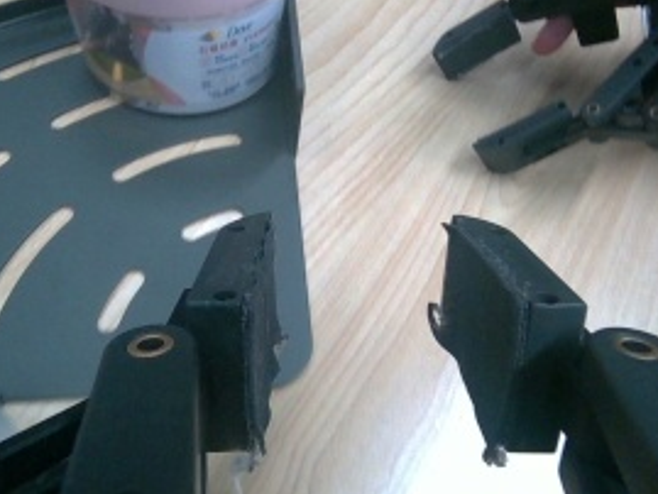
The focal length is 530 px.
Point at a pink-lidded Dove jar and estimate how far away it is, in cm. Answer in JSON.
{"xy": [174, 8], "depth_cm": 18.9}
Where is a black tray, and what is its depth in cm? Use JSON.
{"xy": [37, 167], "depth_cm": 21.3}
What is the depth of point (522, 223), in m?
0.232
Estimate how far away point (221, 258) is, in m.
0.089
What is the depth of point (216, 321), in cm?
7.5
